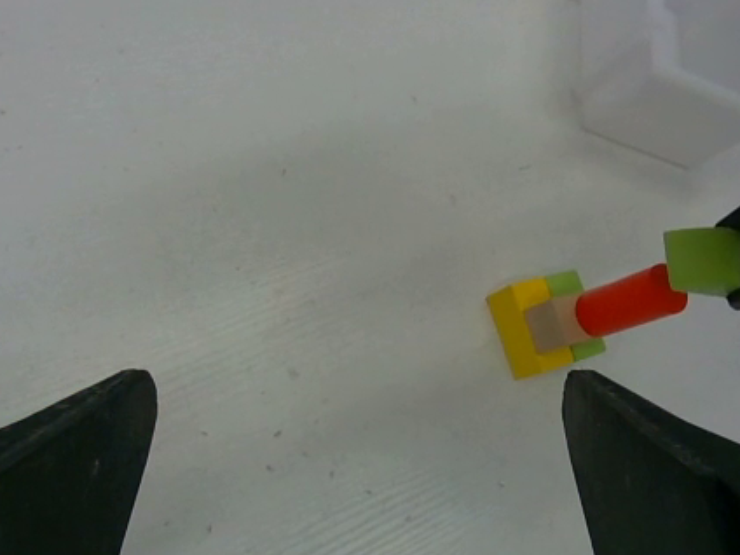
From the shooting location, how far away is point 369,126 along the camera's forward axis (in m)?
0.385

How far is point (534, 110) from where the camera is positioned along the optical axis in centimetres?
44.5

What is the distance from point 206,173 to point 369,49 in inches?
5.22

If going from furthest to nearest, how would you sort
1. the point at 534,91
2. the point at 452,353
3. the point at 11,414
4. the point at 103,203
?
1. the point at 534,91
2. the point at 452,353
3. the point at 103,203
4. the point at 11,414

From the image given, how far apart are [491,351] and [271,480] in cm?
14.0

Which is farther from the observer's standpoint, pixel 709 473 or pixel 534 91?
pixel 534 91

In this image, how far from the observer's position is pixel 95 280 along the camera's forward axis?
298mm

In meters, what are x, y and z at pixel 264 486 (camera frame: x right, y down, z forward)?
(-0.047, 0.092, 0.299)

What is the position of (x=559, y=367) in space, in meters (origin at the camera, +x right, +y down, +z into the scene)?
(0.109, 0.052, 0.386)

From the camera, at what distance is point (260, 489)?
0.977ft

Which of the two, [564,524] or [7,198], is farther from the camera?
[564,524]

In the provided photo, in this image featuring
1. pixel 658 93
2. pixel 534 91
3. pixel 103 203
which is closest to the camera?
pixel 103 203

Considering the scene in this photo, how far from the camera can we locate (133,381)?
13.9 centimetres

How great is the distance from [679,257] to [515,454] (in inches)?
5.58

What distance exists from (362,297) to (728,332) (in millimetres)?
272

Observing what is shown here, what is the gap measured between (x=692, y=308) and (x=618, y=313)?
161 mm

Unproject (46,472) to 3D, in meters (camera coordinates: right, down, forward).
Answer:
(-0.049, 0.030, 0.103)

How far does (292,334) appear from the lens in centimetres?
32.7

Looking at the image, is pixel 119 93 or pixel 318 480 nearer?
pixel 318 480

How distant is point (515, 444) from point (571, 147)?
0.205 meters

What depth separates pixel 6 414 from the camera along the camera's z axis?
26.7cm

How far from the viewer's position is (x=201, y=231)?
325mm

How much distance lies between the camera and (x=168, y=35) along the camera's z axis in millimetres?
351
